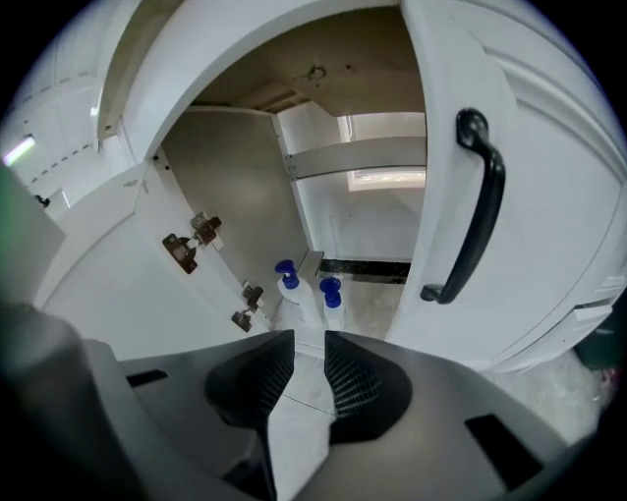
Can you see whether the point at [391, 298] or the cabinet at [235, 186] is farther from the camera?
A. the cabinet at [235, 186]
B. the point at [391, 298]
B. the point at [391, 298]
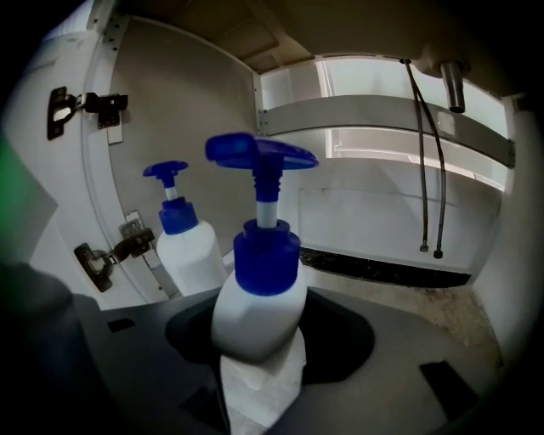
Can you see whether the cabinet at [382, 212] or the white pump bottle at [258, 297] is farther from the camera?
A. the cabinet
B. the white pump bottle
A. the cabinet
